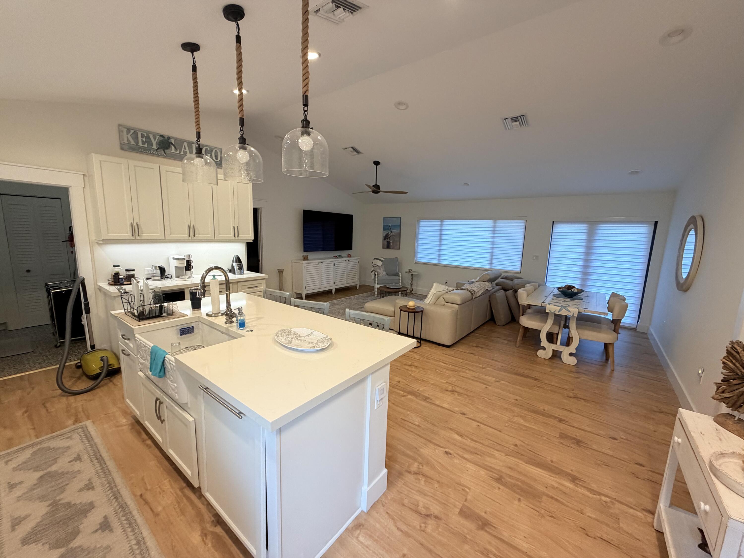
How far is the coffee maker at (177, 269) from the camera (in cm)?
412.6
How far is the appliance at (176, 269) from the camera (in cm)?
412.6
